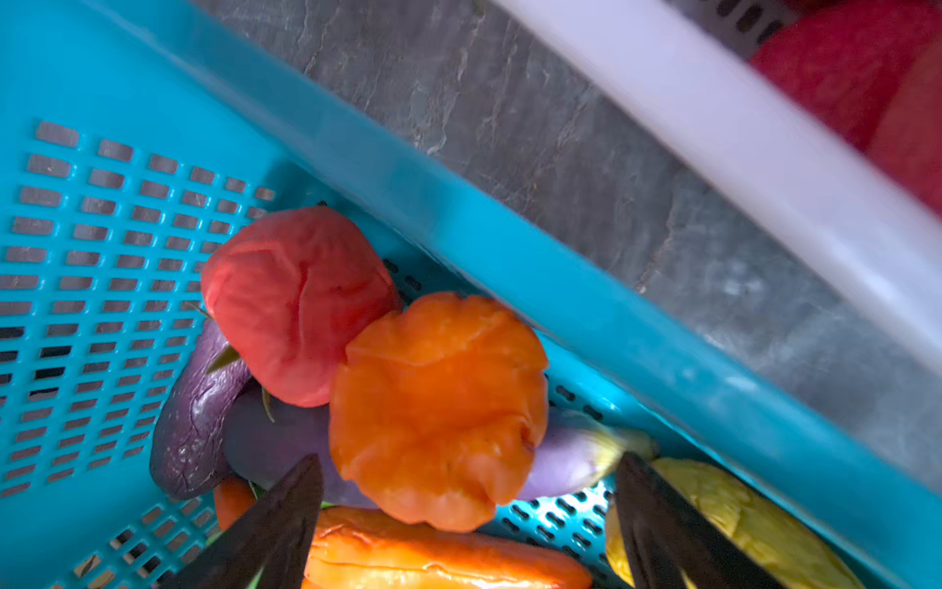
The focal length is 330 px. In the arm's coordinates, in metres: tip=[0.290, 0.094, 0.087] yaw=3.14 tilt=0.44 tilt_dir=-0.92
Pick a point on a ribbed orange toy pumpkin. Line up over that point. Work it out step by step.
Ribbed orange toy pumpkin: at (438, 408)
Going straight down, the gripper lands at: (461, 474)
Error right in the picture ≈ -0.006 m
Error up in the picture ≈ 0.019 m
Picture right, in the arm's axes = (cos(yaw), sin(yaw)) = (cos(3.14), sin(3.14)) = (-1.000, 0.002)
Picture up, in the arm's axes = (-sin(yaw), cos(yaw)) = (-0.002, -1.000)
Move = error right · picture right + error up · picture up = -0.006 · (-1.000, 0.002) + 0.019 · (-0.002, -1.000) = (0.006, -0.019) m
Goal = tip + move = (0.290, 0.094) + (0.006, -0.019) = (0.296, 0.075) m
Distance to move = √(0.006² + (-0.019)²) = 0.01992 m
Lined up before the move (within 0.02 m)? 0.01992 < 0.02, so yes
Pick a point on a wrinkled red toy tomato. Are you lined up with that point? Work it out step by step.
Wrinkled red toy tomato: at (296, 306)
Going straight down, the gripper lands at: (461, 474)
Error right in the picture ≈ -0.059 m
Error up in the picture ≈ 0.042 m
Picture right, in the arm's axes = (cos(yaw), sin(yaw)) = (cos(3.14), sin(3.14)) = (-1.000, 0.002)
Picture up, in the arm's axes = (-sin(yaw), cos(yaw)) = (-0.002, -1.000)
Move = error right · picture right + error up · picture up = -0.059 · (-1.000, 0.002) + 0.042 · (-0.002, -1.000) = (0.059, -0.042) m
Goal = tip + move = (0.290, 0.094) + (0.059, -0.042) = (0.349, 0.052) m
Distance to move = √(0.059² + (-0.042)²) = 0.072 m
Lined up (within 0.02 m)? 0.072 ≥ 0.02, so no
